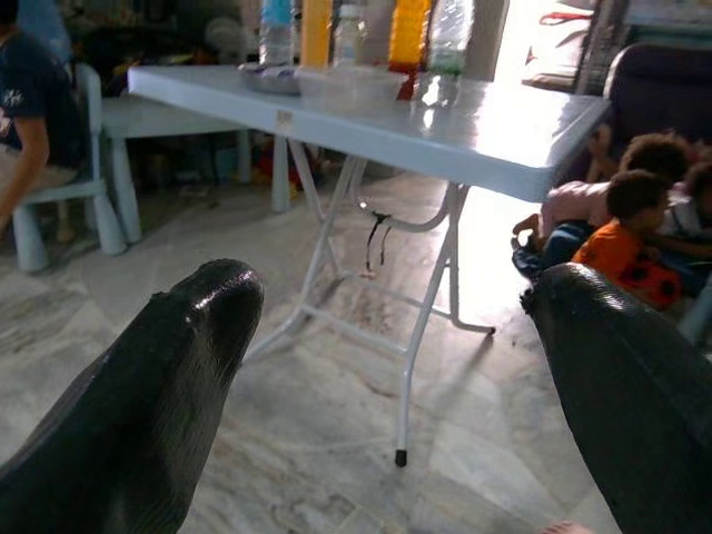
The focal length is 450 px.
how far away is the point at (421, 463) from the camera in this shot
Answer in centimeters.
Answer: Its depth is about 100.1 cm.
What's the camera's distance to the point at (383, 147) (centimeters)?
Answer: 58.7 cm, roughly.
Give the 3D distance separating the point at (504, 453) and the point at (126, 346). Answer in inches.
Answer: I'd say 44.4 in.
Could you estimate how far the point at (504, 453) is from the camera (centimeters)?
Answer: Its depth is about 104.0 cm.
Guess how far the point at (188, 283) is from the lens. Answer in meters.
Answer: I'd say 0.083 m.
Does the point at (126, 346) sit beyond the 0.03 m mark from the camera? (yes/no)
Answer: Yes
